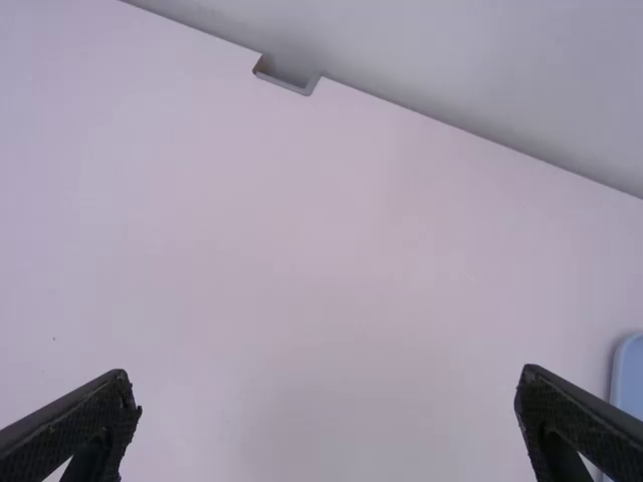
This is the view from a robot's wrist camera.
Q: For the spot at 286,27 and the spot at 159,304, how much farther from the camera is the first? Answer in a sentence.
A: The camera's distance to the spot at 286,27 is greater than its distance to the spot at 159,304 by 0.097 metres.
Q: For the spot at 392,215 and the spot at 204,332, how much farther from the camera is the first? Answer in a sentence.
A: The camera's distance to the spot at 392,215 is greater than its distance to the spot at 204,332 by 0.054 metres.
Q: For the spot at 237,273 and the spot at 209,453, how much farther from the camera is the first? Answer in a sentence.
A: The camera's distance to the spot at 237,273 is greater than its distance to the spot at 209,453 by 0.049 metres.
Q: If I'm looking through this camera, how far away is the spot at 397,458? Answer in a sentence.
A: The distance between the lens and the spot at 397,458 is 0.280 metres.
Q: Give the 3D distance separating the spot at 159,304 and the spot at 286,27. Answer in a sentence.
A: The real-world distance between the spot at 159,304 and the spot at 286,27 is approximately 0.299 metres.
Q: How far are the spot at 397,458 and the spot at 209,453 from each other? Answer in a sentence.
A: distance from the spot at 397,458 to the spot at 209,453 is roughly 0.132 metres
